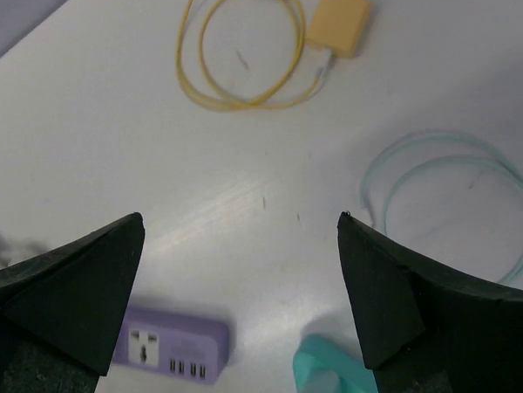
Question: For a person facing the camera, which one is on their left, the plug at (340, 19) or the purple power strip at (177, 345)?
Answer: the plug

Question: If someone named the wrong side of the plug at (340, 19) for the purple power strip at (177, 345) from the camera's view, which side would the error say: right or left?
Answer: right

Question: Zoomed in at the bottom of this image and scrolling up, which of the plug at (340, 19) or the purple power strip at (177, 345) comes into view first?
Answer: the purple power strip

